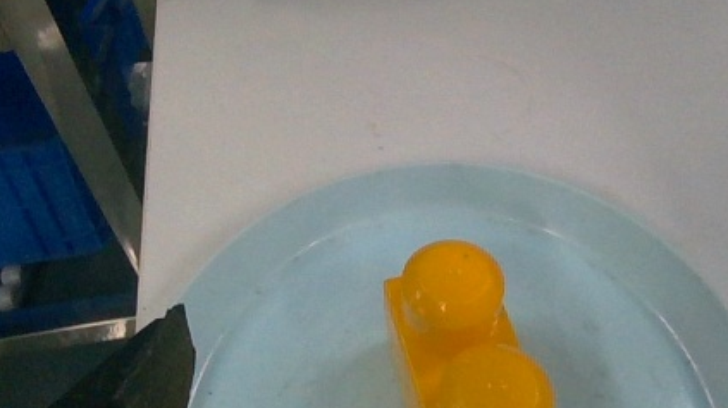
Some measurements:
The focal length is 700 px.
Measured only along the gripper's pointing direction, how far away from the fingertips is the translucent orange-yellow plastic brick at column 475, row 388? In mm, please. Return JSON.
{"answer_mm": 34}
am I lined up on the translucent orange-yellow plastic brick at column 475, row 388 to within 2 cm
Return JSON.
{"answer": false}
